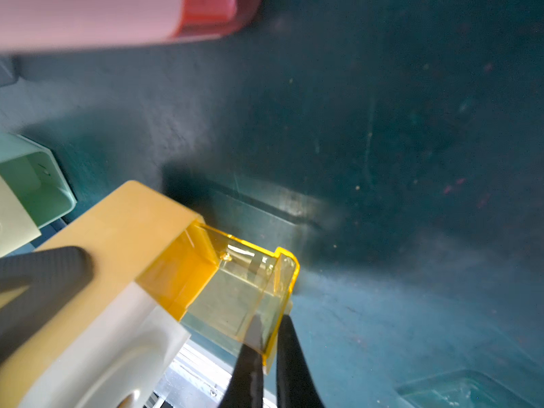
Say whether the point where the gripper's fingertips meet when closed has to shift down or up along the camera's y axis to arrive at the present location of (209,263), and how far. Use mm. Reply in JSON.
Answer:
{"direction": "up", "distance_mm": 23}

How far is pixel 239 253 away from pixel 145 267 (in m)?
0.04

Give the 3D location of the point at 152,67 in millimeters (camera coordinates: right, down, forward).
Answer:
(-48, -51, 89)

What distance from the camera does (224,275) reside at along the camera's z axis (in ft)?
0.34

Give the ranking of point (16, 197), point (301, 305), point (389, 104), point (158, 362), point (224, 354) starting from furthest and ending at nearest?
point (224, 354)
point (16, 197)
point (301, 305)
point (158, 362)
point (389, 104)

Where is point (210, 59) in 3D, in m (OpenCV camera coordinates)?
(-0.021, -0.046, 0.077)

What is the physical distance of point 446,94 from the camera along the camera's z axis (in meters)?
0.06

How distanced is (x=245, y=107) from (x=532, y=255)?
0.306 ft

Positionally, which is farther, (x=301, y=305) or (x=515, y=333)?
(x=301, y=305)

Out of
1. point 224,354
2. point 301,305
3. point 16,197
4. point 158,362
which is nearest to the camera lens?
point 158,362

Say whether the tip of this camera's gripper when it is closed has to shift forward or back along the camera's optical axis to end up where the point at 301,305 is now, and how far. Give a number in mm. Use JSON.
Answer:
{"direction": "forward", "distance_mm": 27}

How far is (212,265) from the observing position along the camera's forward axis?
0.11 metres

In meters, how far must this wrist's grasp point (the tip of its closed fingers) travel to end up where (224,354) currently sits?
0.15

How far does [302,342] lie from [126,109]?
0.505 ft

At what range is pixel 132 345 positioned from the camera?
0.252ft

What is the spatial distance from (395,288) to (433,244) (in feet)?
0.08

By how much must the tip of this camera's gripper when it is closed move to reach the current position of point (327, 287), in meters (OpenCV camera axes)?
(0.029, -0.013, 0.011)

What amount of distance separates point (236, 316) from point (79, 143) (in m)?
0.15

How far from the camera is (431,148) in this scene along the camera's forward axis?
63mm

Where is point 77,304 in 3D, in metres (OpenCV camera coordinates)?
(-0.064, 0.031, 0.073)

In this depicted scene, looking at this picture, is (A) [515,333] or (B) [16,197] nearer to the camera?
(A) [515,333]

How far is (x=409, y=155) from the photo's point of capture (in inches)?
2.60

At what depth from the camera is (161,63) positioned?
86 mm

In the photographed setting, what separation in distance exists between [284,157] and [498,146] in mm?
57

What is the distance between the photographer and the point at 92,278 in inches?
3.09

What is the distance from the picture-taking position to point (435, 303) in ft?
0.28

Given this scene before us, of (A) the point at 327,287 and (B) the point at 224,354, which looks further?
(B) the point at 224,354
